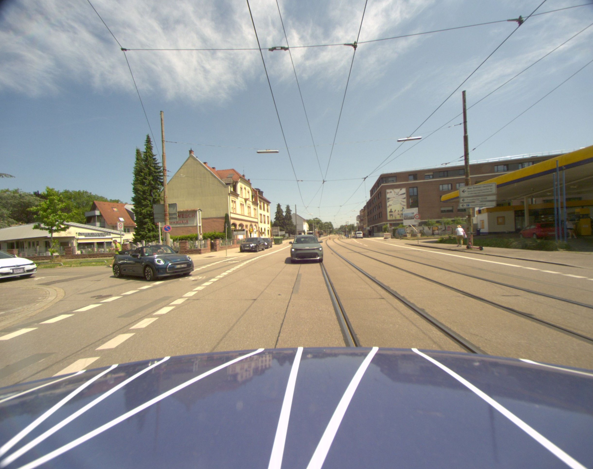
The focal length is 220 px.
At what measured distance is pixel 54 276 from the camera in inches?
468

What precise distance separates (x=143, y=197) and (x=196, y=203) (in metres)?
7.89

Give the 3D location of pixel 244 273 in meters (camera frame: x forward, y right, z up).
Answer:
(10.33, -2.40, -1.82)

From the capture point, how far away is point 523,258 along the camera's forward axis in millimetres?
10618

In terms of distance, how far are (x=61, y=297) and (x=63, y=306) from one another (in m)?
1.74

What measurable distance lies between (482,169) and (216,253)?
6518cm

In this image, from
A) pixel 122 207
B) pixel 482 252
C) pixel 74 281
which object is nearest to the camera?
pixel 74 281

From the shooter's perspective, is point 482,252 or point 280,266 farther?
point 482,252

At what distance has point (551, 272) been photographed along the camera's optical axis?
7336 mm

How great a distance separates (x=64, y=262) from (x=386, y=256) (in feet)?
83.4

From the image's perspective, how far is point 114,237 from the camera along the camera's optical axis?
2958 cm

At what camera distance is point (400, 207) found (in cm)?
5969

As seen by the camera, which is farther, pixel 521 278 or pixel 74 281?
pixel 74 281

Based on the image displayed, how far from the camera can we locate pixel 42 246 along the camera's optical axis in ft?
89.3

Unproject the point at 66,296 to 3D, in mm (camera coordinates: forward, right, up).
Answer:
(7416, -7514, -2025)

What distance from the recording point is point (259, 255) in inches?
823

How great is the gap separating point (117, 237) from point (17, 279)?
21355 millimetres

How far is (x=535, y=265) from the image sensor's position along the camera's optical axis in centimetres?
891

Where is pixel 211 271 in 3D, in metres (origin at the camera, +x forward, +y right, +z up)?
(11.42, -4.35, -1.90)

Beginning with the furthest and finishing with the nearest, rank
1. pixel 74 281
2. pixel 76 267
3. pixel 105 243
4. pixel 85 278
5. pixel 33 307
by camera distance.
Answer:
pixel 105 243 → pixel 76 267 → pixel 85 278 → pixel 74 281 → pixel 33 307

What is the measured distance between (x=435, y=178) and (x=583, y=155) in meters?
50.6

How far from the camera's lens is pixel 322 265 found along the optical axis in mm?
11715

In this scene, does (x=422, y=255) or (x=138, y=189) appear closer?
(x=422, y=255)
